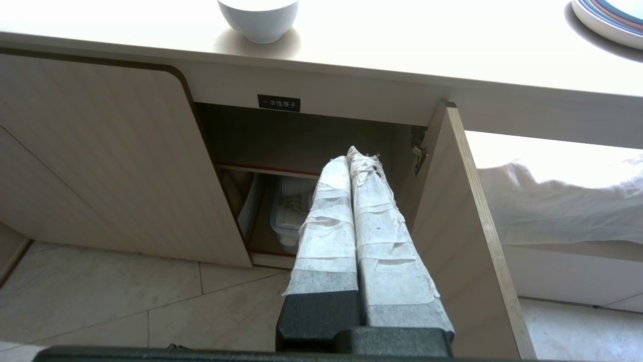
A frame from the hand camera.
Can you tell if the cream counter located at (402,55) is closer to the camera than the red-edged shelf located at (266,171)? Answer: yes
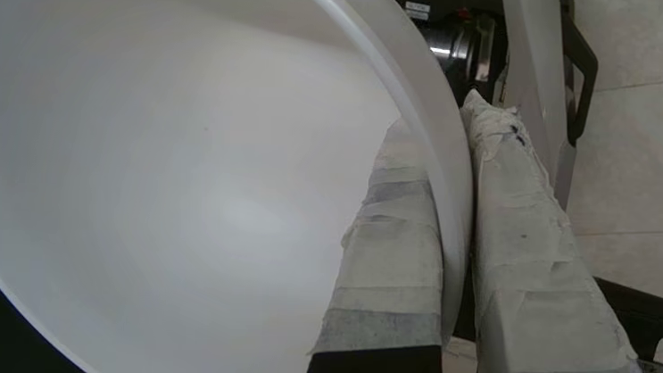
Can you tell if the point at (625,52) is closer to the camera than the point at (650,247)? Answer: yes
